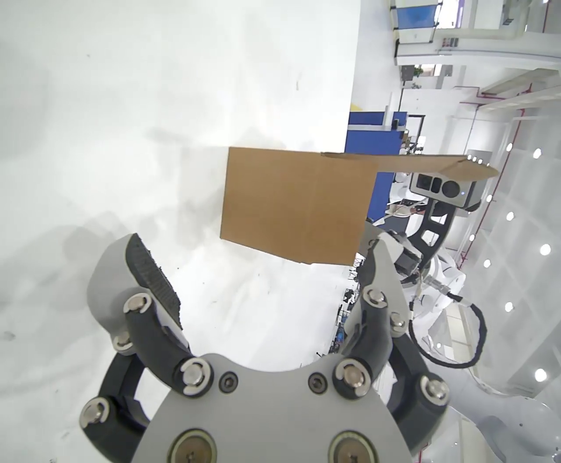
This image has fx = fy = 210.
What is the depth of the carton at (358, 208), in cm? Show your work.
Actual size ~ 6.4 cm
Edge pixels: (357, 246), (361, 154)
Size in the image = sqrt((361 - 357)**2 + (246 - 154)**2) = 92 px
Distance = focal length * actual size / size in the image = 210 * 6.4 / 92 = 14.6 cm
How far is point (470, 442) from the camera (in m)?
3.70
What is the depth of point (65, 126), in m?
0.08
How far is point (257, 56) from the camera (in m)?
0.18
